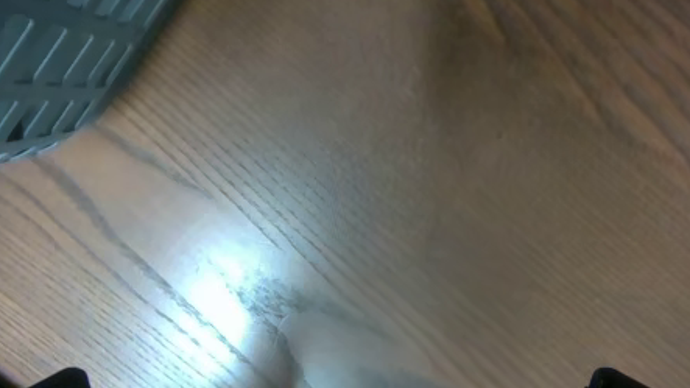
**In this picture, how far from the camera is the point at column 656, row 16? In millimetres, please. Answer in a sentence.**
The distance between the camera and the point at column 656, row 16 comes out to 295 millimetres.

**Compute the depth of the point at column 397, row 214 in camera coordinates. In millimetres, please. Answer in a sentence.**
In camera coordinates, the point at column 397, row 214 has a depth of 318 millimetres.

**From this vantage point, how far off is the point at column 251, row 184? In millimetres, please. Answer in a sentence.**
The estimated depth of the point at column 251, row 184 from the camera is 321 millimetres.

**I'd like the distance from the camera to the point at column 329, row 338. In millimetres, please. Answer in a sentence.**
Measured from the camera, the point at column 329, row 338 is 332 millimetres away.

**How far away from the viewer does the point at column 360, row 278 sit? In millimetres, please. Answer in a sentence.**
The point at column 360, row 278 lies at roughly 325 millimetres from the camera.

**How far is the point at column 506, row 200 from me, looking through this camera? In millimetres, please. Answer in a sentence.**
The point at column 506, row 200 appears at a camera distance of 313 millimetres.

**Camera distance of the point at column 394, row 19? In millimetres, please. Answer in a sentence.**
The photo places the point at column 394, row 19 at a depth of 303 millimetres.

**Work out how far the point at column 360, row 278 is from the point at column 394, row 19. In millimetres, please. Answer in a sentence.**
Between the point at column 360, row 278 and the point at column 394, row 19, the distance is 159 millimetres.

